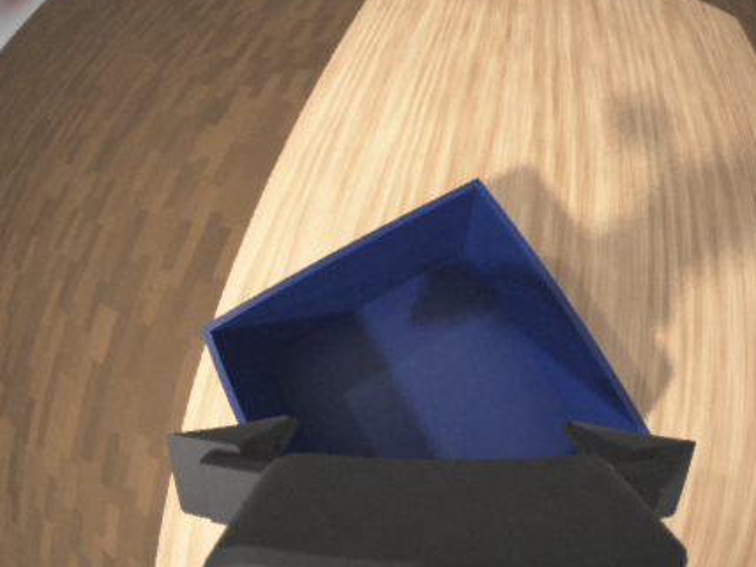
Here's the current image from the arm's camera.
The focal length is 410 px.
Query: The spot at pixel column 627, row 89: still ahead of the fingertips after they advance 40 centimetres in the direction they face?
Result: No
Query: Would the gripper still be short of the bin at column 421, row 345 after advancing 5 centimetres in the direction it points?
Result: Yes
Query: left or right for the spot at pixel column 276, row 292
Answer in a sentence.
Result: The lateral correction needed for the spot at pixel column 276, row 292 is to the left.
